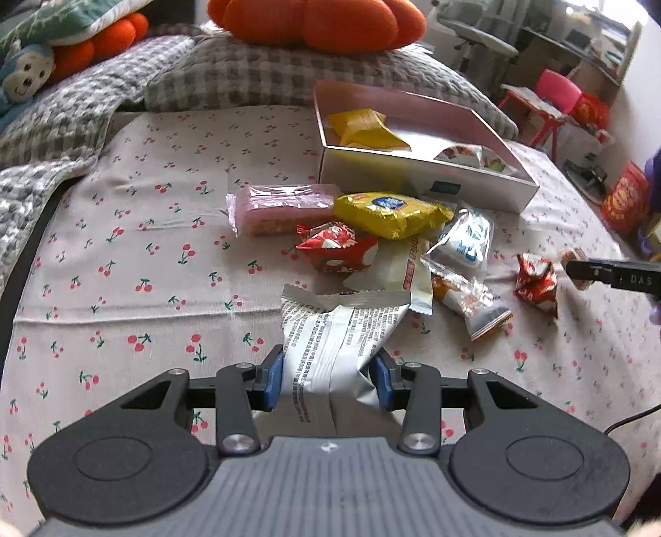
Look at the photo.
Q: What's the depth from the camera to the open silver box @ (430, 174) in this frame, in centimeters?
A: around 26.7cm
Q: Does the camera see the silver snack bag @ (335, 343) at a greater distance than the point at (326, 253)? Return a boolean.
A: false
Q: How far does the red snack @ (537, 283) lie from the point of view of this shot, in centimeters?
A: around 22.1cm
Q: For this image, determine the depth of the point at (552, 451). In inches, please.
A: around 1.8in
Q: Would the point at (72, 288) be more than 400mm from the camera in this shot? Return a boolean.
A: false
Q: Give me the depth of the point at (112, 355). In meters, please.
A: around 0.164m
